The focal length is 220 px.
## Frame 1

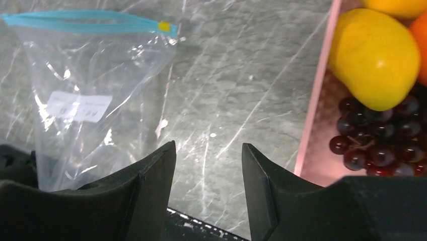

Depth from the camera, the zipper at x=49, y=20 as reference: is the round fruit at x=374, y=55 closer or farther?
closer
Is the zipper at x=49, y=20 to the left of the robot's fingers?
yes
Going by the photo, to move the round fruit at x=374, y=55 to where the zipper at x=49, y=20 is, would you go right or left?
left
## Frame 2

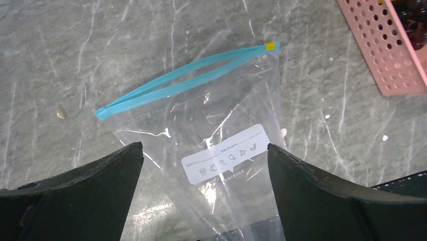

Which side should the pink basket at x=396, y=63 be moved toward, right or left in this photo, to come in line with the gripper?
left
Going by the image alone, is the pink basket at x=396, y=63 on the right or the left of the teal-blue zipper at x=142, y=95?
right
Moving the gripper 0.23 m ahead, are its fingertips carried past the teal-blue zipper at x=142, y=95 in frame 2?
yes
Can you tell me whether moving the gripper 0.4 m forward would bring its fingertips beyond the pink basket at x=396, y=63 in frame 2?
yes
